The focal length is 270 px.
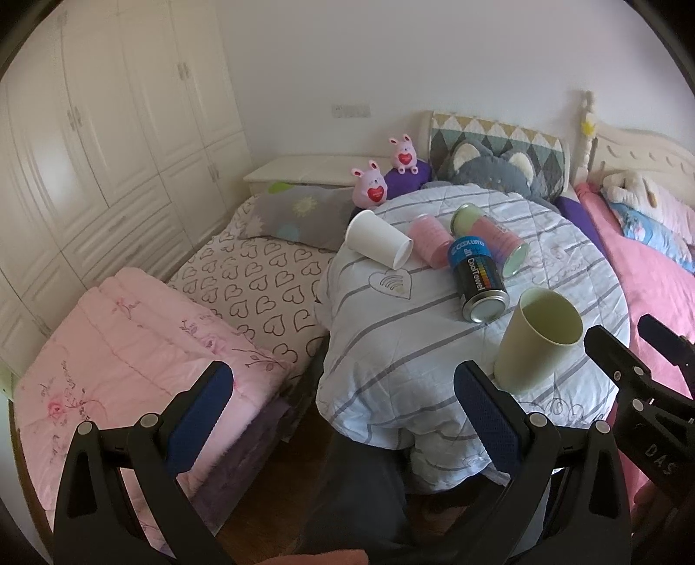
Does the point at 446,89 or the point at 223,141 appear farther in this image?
the point at 223,141

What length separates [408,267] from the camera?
0.41 metres

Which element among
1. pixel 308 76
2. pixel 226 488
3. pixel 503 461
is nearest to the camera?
pixel 503 461

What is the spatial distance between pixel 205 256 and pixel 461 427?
4.550 feet

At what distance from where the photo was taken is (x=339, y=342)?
37.9 centimetres

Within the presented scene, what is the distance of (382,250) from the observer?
38.3cm

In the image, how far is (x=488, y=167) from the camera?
888mm

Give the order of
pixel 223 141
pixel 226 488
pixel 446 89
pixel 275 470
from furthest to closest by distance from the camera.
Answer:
pixel 223 141, pixel 446 89, pixel 275 470, pixel 226 488

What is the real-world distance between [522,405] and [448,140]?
1.16m

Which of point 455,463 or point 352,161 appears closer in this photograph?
point 455,463

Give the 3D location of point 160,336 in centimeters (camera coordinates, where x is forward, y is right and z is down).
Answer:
(61.6, -50.8, 14.0)

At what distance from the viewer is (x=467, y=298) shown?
11.70 inches

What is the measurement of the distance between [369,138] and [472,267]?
1388 millimetres

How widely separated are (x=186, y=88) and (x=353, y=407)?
6.536 feet

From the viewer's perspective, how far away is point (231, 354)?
25.14 inches

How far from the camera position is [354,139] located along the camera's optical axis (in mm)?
1454

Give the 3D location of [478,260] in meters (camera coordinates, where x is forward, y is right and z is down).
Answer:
(0.313, 0.176, -0.034)

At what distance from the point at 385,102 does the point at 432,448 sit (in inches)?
60.04

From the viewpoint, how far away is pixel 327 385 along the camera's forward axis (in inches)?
15.44

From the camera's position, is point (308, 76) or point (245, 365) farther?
point (308, 76)

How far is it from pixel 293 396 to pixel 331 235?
67.4 centimetres

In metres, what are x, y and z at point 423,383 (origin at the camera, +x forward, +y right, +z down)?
(0.279, 0.093, 0.109)

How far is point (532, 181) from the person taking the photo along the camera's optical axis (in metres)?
0.85
